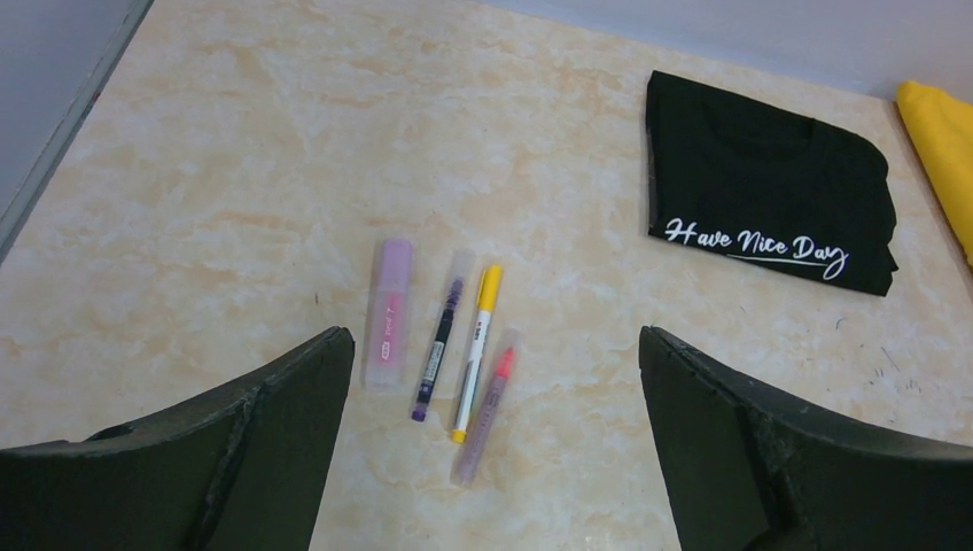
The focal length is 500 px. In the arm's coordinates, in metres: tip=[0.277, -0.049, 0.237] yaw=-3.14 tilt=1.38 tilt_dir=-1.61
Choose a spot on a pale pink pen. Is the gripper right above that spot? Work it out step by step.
Pale pink pen: pixel (474, 447)
Where the gripper would land: (428, 458)
Gap right in the image ~ 0.032 m
Gap up in the image ~ 0.009 m
Image right, in the arm's axes = (cos(yaw), sin(yaw)) = (cos(-3.14), sin(-3.14)) = (-1.000, -0.002)
Image up, in the arm's axes = (-sin(yaw), cos(yaw)) = (0.002, -1.000)
Move = gap right * image right + gap up * image up = 0.032 * (-1.000, -0.002) + 0.009 * (0.002, -1.000) = (-0.032, -0.009) m
New position = tip + move = (0.277, -0.049) + (-0.032, -0.009) = (0.245, -0.058) m
Distance to move = sqrt((-0.032)**2 + (-0.009)**2) = 0.033 m
Lined up (within 0.02 m)? 0.033 >= 0.02, so no
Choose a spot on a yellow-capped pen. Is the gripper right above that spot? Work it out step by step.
Yellow-capped pen: pixel (491, 278)
Where the gripper would land: (428, 458)
Gap right in the image ~ 0.040 m
Gap up in the image ~ 0.138 m
Image right, in the arm's axes = (cos(yaw), sin(yaw)) = (cos(-3.14), sin(-3.14)) = (-1.000, -0.002)
Image up, in the arm's axes = (-sin(yaw), cos(yaw)) = (0.002, -1.000)
Move = gap right * image right + gap up * image up = 0.040 * (-1.000, -0.002) + 0.138 * (0.002, -1.000) = (-0.040, -0.138) m
New position = tip + move = (0.277, -0.049) + (-0.040, -0.138) = (0.237, -0.187) m
Distance to move = sqrt((-0.040)**2 + (-0.138)**2) = 0.144 m
Lined up (within 0.02 m)? 0.144 >= 0.02, so no
